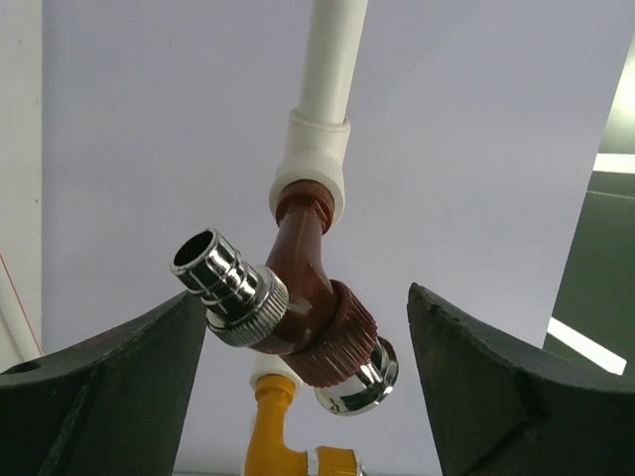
What is the depth value of the point at [44, 119]? Give it in centimeters. Tell me briefly.
=> Around 59.5 centimeters.
Give an estimate of the distance between the point at [399, 410] and the point at [189, 195]. Give it in centimeters. Tell me briefly.
=> Around 57.7 centimeters, point to point.
What's the distance to the point at [314, 100] from the camera position? Give it in centimeters. Tell me briefly.
=> The depth is 19.3 centimeters.
